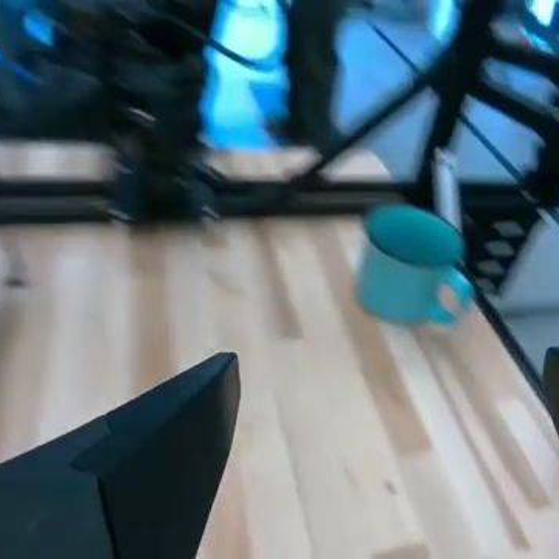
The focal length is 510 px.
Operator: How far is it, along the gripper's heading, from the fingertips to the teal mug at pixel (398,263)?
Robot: Around 40cm
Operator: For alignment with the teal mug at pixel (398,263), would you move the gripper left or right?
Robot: Right
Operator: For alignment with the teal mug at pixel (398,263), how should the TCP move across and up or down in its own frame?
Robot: Right by 4cm; down by 10cm
